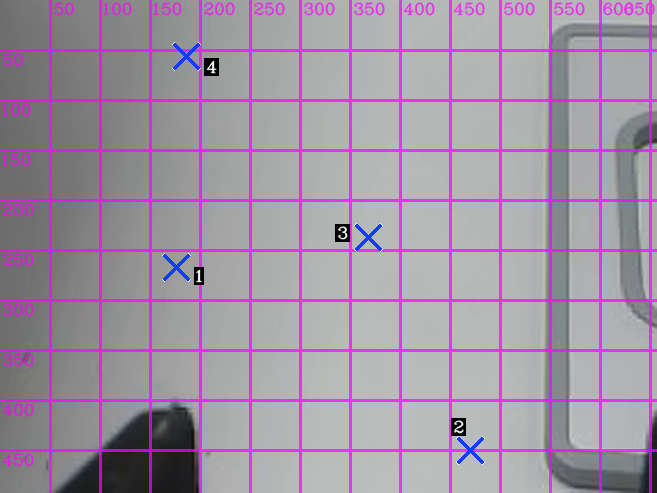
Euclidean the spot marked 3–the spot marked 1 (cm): 7.8
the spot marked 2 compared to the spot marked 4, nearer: spot marked 2
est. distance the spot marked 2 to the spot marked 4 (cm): 24.9
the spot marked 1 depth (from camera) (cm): 45.8
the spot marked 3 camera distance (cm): 45.6
